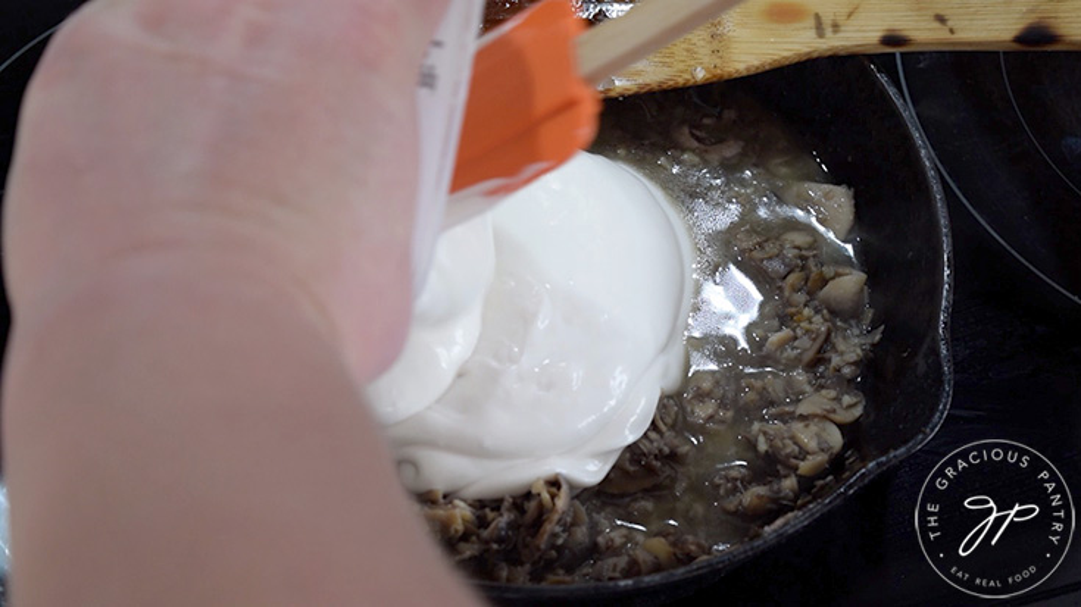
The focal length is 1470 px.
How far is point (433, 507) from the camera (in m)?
0.55
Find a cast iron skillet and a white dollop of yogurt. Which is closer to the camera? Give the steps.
Cast iron skillet: pixel (896, 296), depth ≈ 62.9 cm
White dollop of yogurt: pixel (540, 335), depth ≈ 56.8 cm
Depths: 56.8 < 62.9
Closer to the camera: white dollop of yogurt
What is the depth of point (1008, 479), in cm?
61.2
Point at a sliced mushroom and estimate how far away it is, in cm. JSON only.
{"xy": [831, 407], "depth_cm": 61.2}
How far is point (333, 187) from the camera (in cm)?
38.1
